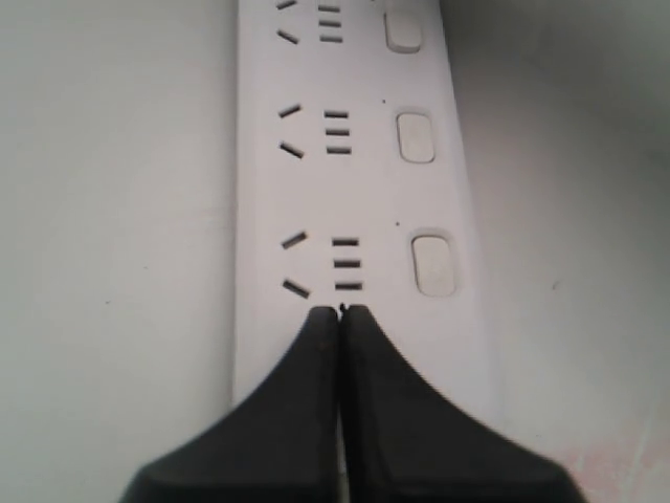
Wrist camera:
Operator: Need the vertical delta between the gripper's pointing axis and the power strip at pixel [354, 209] in tool coordinates. Reply in plain English.
Robot: Just 2.5 centimeters up.
Operator: Question for the scene: gripper goes 10 centimeters ahead in its facing direction — is the power strip at pixel [354, 209] still beyond it?
Robot: no
Operator: How far is the power strip at pixel [354, 209] displaced sideways from the gripper fingers? Reply in plain English.
Robot: 0.4 centimeters right to line up with the power strip at pixel [354, 209].
